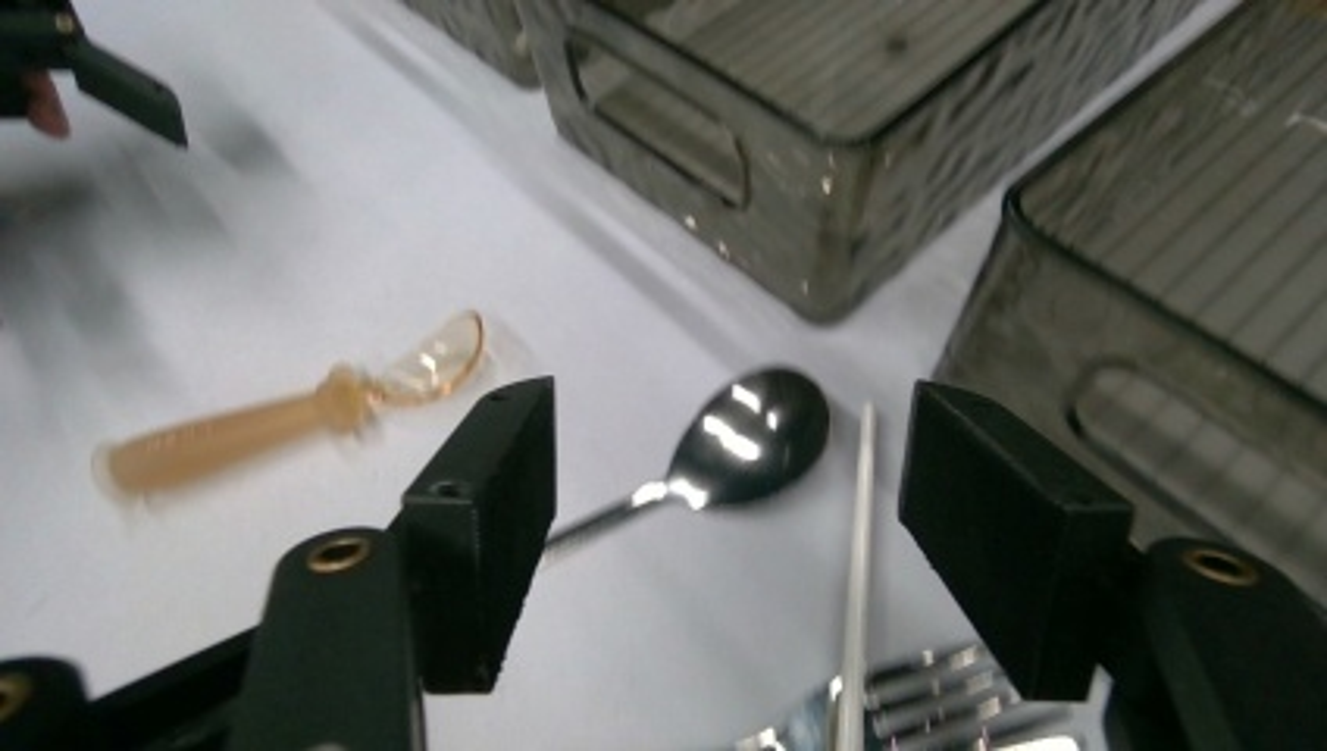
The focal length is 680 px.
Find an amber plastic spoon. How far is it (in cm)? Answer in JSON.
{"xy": [267, 424], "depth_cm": 21.8}
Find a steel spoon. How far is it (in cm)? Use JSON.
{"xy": [758, 433], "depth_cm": 18.4}
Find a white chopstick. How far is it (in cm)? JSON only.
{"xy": [852, 564], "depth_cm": 18.1}
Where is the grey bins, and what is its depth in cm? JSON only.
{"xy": [877, 142], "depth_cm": 15.7}
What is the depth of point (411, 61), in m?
0.325
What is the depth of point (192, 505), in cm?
21.9
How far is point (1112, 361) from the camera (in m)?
0.138
